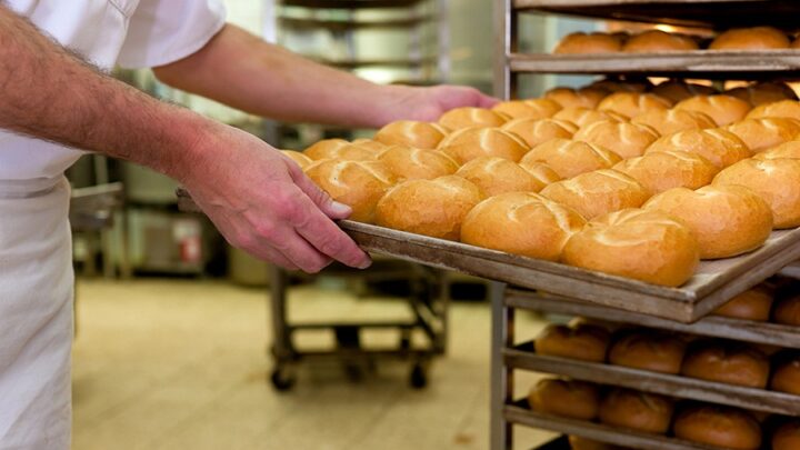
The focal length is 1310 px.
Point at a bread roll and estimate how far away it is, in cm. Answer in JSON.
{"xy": [636, 247], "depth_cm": 99.4}
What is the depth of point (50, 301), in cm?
129.5
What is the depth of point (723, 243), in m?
1.035
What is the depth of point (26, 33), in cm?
104.8
